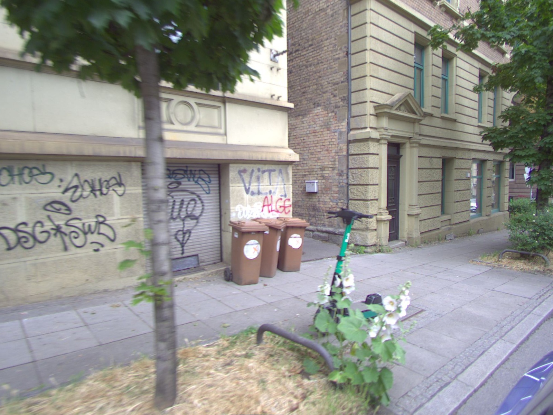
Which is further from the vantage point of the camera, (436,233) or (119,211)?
(436,233)

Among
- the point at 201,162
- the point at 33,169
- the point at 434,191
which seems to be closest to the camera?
the point at 33,169

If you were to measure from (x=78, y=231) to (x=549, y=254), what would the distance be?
881 cm

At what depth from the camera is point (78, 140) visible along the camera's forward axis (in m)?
4.06

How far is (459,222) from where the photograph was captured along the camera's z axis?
1262 centimetres

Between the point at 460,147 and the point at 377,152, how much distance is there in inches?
208

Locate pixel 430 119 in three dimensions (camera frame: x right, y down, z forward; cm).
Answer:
(467, -259, 1070)

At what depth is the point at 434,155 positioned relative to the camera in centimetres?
1098

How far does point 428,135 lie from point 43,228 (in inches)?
407

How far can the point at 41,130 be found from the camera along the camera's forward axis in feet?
12.6

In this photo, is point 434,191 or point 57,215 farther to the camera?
point 434,191

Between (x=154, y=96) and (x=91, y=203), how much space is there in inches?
121

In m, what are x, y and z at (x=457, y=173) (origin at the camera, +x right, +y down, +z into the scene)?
(6.32, -1.17, 12.35)

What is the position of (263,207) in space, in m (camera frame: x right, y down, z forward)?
(-0.24, 0.00, 6.29)

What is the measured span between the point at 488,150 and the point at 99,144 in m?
14.9

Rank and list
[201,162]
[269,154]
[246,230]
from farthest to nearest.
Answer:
[269,154] → [201,162] → [246,230]

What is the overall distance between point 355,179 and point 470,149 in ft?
22.0

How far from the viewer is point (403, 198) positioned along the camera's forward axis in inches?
400

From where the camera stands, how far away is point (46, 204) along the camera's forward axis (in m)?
3.90

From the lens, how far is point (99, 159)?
169 inches

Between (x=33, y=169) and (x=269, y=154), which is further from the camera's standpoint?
(x=269, y=154)

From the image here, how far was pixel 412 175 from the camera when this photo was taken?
33.0 ft

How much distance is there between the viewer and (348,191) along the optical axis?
9224mm
